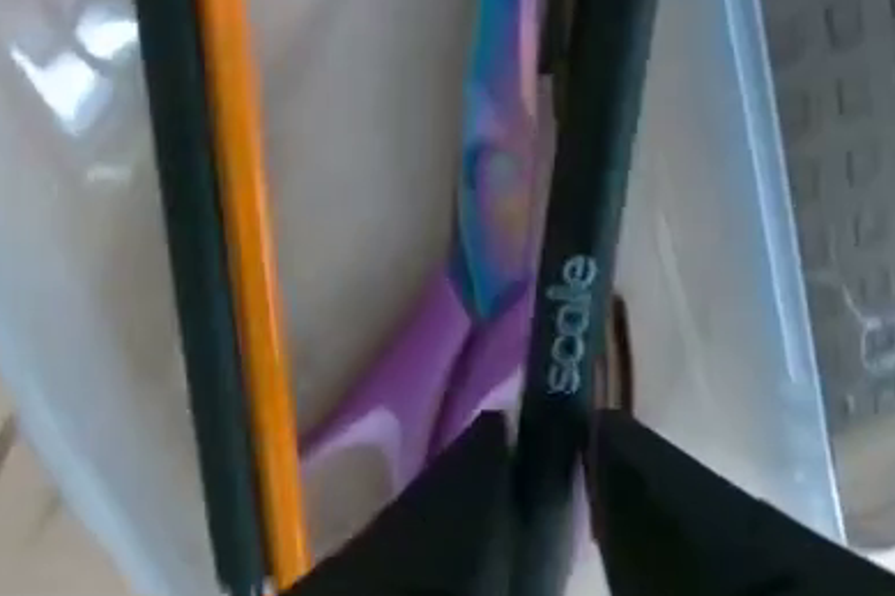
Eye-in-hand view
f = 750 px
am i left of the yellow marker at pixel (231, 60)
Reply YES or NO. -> NO.
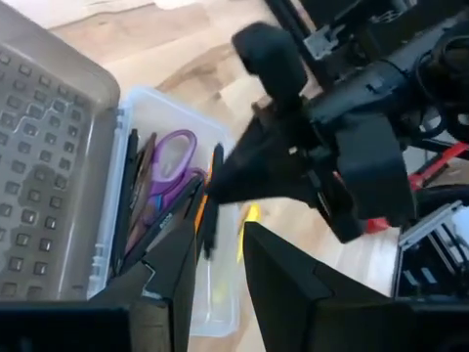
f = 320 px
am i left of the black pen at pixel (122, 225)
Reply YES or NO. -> NO.
